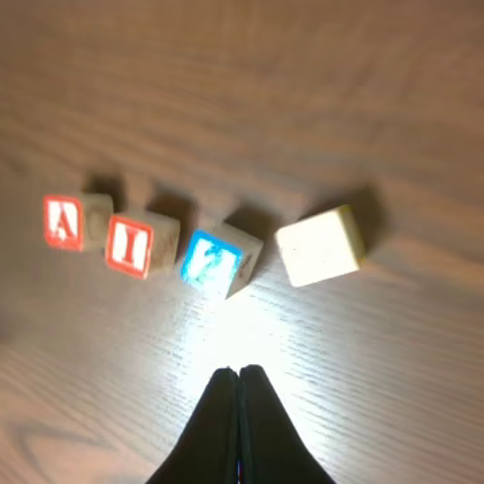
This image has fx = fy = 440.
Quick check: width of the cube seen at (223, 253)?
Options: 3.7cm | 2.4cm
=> 3.7cm
